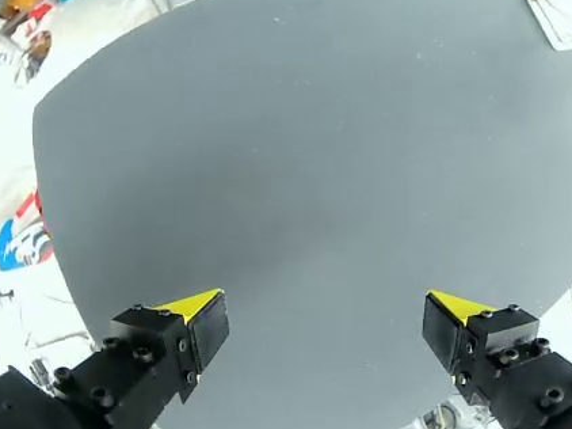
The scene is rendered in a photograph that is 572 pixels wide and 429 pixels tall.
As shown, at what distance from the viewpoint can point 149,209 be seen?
0.316m

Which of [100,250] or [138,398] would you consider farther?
[100,250]

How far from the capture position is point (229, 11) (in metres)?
0.309

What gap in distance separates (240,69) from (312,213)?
193mm

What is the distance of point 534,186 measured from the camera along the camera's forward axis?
0.325 metres

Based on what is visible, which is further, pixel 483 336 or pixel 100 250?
pixel 100 250

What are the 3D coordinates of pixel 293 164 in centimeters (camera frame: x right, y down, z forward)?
(0.8, -5.5, 31.8)

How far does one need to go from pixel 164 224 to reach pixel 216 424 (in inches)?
11.43

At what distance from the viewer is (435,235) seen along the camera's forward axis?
0.324 m

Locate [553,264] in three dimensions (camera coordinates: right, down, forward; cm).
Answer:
(45.7, 9.8, 33.0)

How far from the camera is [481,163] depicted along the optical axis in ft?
1.055

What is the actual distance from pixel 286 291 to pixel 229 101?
0.751 feet

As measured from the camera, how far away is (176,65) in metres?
0.311

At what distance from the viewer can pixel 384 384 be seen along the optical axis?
32.9 centimetres

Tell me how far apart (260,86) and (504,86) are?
37.3 cm

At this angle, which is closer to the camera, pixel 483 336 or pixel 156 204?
pixel 483 336

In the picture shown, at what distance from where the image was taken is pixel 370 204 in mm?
321

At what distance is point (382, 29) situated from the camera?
31.3 cm

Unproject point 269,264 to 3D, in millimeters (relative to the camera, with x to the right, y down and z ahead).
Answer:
(-20, 56, 320)

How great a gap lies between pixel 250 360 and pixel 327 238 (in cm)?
18.1

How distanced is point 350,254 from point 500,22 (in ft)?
1.602
